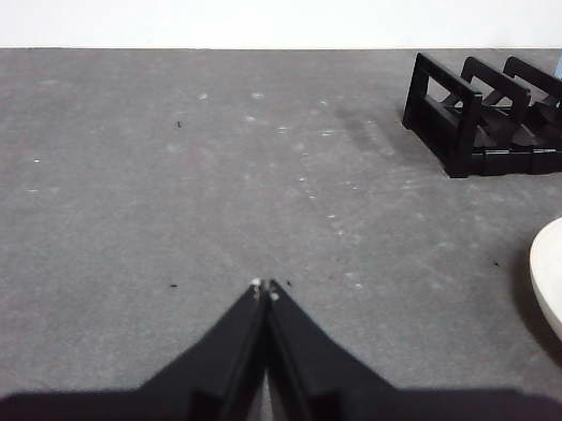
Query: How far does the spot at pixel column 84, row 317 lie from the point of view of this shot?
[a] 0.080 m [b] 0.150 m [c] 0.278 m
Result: c
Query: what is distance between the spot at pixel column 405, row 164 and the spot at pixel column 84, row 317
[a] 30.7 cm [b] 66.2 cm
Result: a
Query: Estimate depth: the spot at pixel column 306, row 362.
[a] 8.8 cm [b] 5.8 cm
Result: a
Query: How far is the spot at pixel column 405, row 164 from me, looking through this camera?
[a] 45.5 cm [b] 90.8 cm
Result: a
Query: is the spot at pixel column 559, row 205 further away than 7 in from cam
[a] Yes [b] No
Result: a
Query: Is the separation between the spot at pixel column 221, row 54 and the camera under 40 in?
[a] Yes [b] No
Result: a
